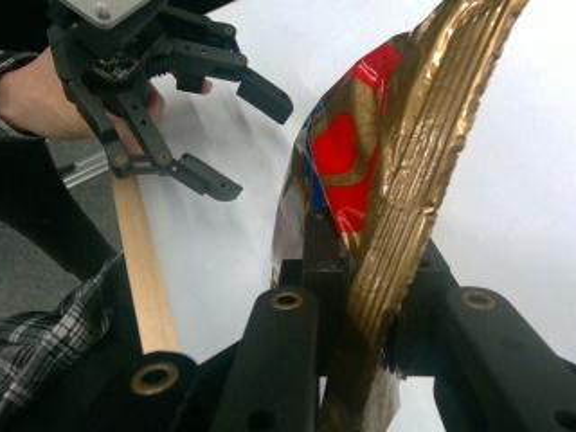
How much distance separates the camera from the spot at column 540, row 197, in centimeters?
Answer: 23.4 cm
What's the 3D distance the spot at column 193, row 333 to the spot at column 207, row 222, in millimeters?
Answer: 81 mm
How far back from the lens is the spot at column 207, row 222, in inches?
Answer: 11.6 in
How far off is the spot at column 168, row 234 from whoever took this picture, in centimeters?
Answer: 29.9 cm
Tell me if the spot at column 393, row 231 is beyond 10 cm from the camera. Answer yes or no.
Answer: no
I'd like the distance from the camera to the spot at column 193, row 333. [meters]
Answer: 0.257 m
